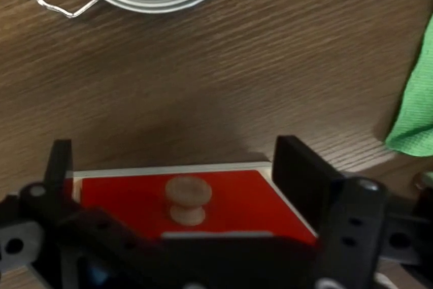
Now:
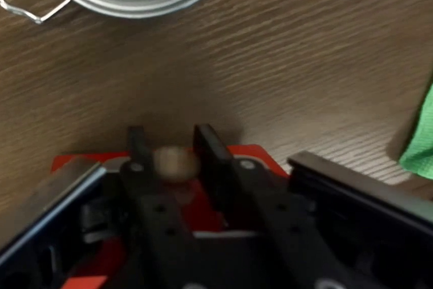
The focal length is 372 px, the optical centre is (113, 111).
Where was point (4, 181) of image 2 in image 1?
[31, 162]
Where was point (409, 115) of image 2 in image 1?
[392, 100]
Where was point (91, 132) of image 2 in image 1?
[110, 117]
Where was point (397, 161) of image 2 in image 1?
[383, 141]
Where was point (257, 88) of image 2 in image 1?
[257, 76]
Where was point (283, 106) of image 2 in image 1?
[281, 93]
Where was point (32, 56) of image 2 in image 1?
[60, 48]
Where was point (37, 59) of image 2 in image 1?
[64, 51]
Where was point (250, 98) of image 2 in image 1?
[251, 86]
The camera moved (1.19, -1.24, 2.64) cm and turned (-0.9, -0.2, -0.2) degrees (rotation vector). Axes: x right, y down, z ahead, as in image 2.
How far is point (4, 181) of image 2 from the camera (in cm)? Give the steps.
Match in image 1: (31, 162)
Lens distortion: small
Corrected for the turn = (31, 162) rotated by (0.9, 0.2, 0.2) degrees = (32, 156)
Disparity in x = 32 - 4 = 28 px
Pixels from centre = 32 - 113 = -81 px
Depth = (focal length * move right - pixels from centre * move ahead) / disparity = (372 * 1.19 - (-81) * 2.64) / 28 = (442.68 - (-213.84)) / 28 = 656.52 / 28 = 23.4 cm
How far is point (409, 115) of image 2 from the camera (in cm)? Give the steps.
Match in image 1: (392, 100)
Lens distortion: small
Corrected for the turn = (392, 100) rotated by (0.9, 0.2, 0.2) degrees = (394, 95)
Disparity in y = 95 - 115 = -20 px
Pixels from centre = 95 - 111 = -16 px
Depth = (focal length * move down - pixels from centre * move ahead) / disparity = (372 * (-1.24) - (-16) * 2.64) / (-20) = (-461.28 - (-42.24)) / (-20) = -419.04 / (-20) = 21.0 cm
